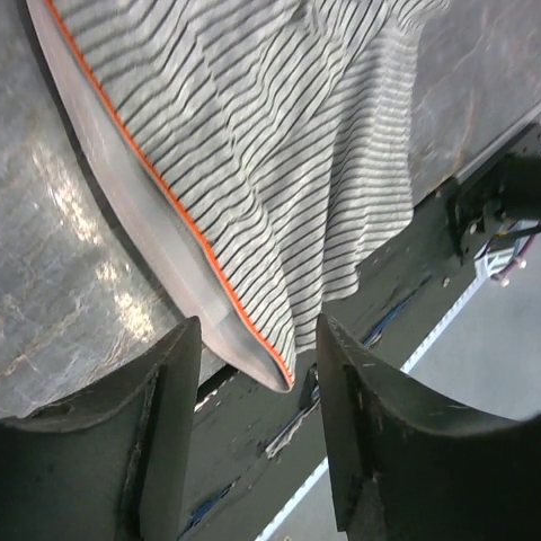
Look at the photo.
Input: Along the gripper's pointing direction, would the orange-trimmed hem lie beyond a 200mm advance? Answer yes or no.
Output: no
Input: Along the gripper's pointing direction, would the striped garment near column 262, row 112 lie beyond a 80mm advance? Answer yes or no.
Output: yes
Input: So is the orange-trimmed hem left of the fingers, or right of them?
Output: Left for the orange-trimmed hem.
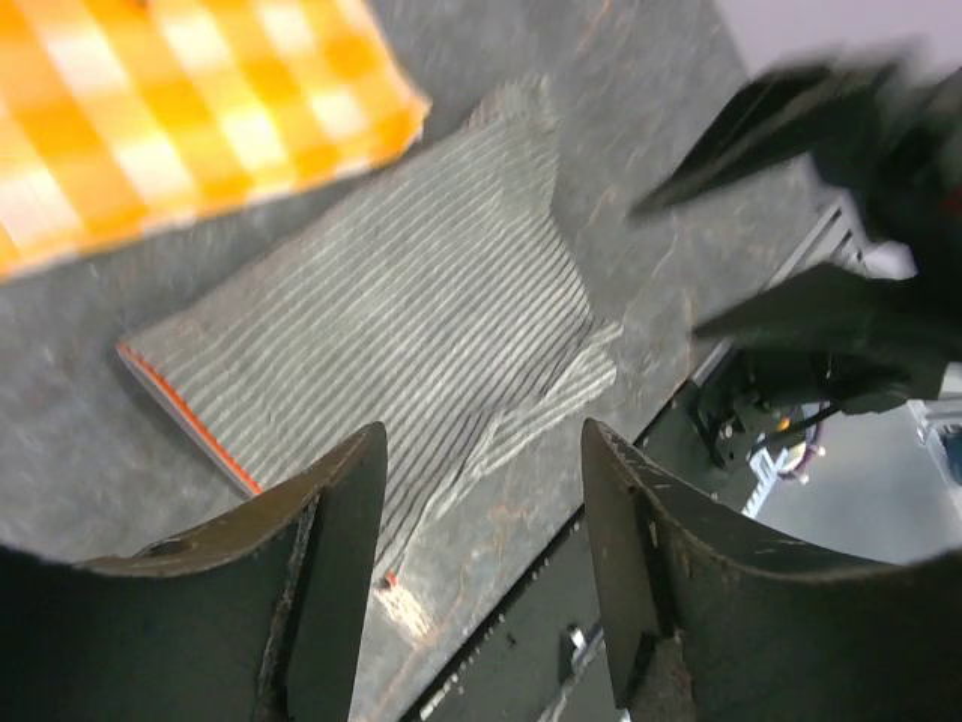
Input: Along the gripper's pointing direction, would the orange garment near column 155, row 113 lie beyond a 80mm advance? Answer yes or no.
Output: yes
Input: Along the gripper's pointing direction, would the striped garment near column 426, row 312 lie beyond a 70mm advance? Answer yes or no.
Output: yes
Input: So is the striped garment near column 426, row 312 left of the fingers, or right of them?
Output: Left for the striped garment near column 426, row 312.
